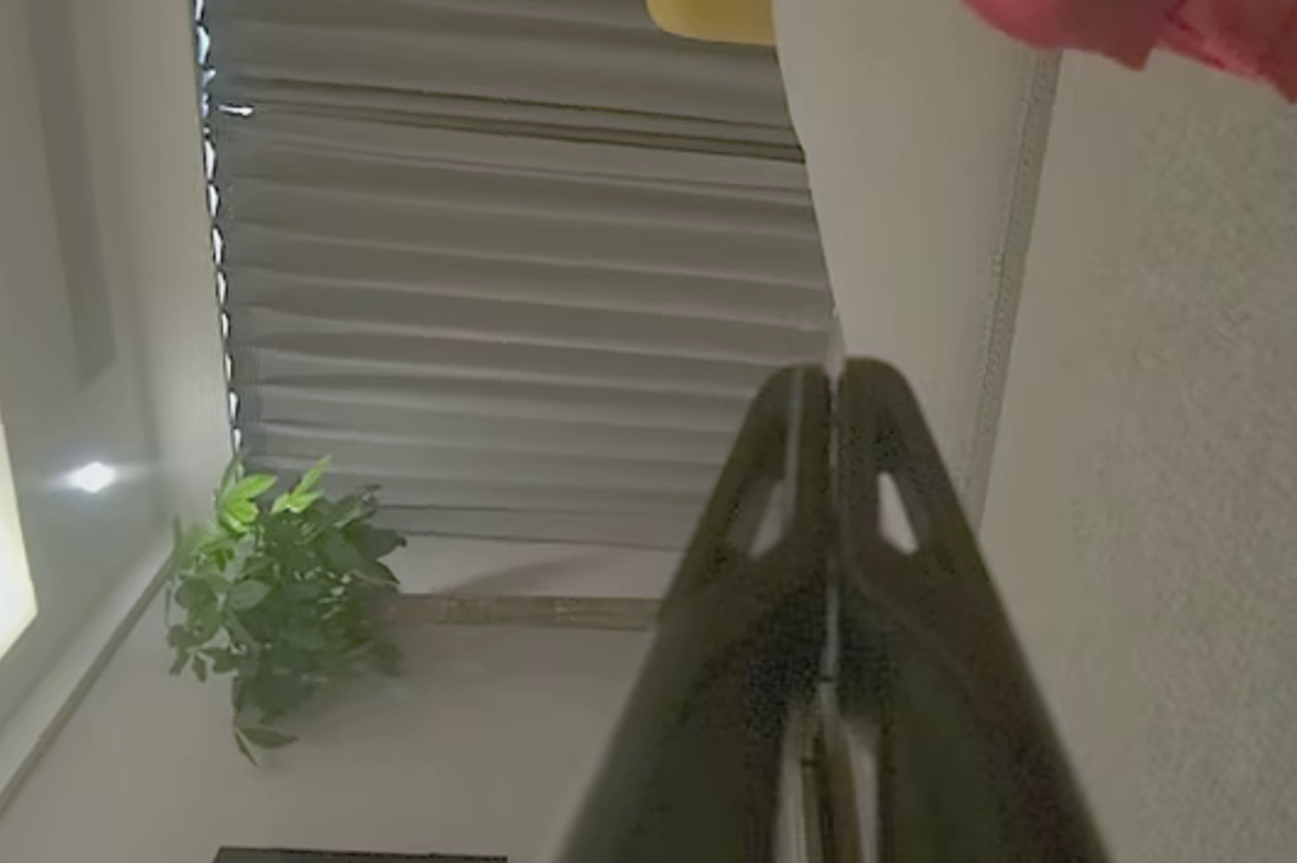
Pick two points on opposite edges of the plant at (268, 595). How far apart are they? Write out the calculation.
Physical size ≈ 71.2 cm
Edges: (171, 664), (372, 523)
Size in pixels = sqrt((372 - 171)^2 + (664 - 523)^2) = 246 px
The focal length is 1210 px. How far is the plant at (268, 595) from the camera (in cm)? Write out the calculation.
Depth = focal length * physical size / size in pixels = 1210 * 71.2 / 246 = 350.2 cm
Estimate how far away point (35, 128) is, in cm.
342.4
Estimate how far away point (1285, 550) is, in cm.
23.2
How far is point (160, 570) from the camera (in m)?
4.132
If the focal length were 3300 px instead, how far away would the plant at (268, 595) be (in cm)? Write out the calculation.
Depth = focal length * physical size / size in pixels = 3300 * 71.2 / 246 = 955.1 cm
